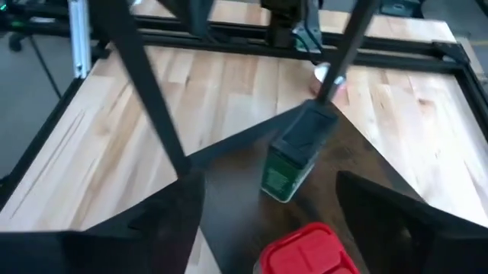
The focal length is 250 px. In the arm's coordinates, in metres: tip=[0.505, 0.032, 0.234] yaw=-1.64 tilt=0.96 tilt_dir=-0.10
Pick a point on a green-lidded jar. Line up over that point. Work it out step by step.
Green-lidded jar: at (293, 149)
Where the gripper would land: (254, 242)
Offset right in the picture: about 0.022 m
Offset up in the picture: about 0.045 m
Picture right, in the arm's axes = (cos(yaw), sin(yaw)) = (cos(-1.64), sin(-1.64)) = (-0.069, -0.998)
Picture up, in the arm's axes = (-sin(yaw), cos(yaw)) = (0.998, -0.069)
Move = offset right * picture right + offset up * picture up = 0.022 * (-0.069, -0.998) + 0.045 * (0.998, -0.069) = (0.043, -0.025) m
Goal = tip + move = (0.505, 0.032) + (0.043, -0.025) = (0.548, 0.007) m
Distance to move = sqrt(0.043^2 + (-0.025)^2) = 0.050 m
Lined up before the move (within 0.02 m)? 0.050 >= 0.02, so no
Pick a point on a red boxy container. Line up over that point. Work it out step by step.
Red boxy container: at (309, 252)
Where the gripper would land: (254, 242)
Offset right in the picture: about 0.025 m
Offset up in the picture: about -0.021 m
Picture right, in the arm's axes = (cos(yaw), sin(yaw)) = (cos(-1.64), sin(-1.64)) = (-0.069, -0.998)
Picture up, in the arm's axes = (-sin(yaw), cos(yaw)) = (0.998, -0.069)
Move = offset right * picture right + offset up * picture up = 0.025 * (-0.069, -0.998) + (-0.021) * (0.998, -0.069) = (-0.023, -0.024) m
Goal = tip + move = (0.505, 0.032) + (-0.023, -0.024) = (0.482, 0.008) m
Distance to move = sqrt((-0.023)^2 + (-0.024)^2) = 0.033 m
Lined up before the move (within 0.02 m)? 0.033 >= 0.02, so no
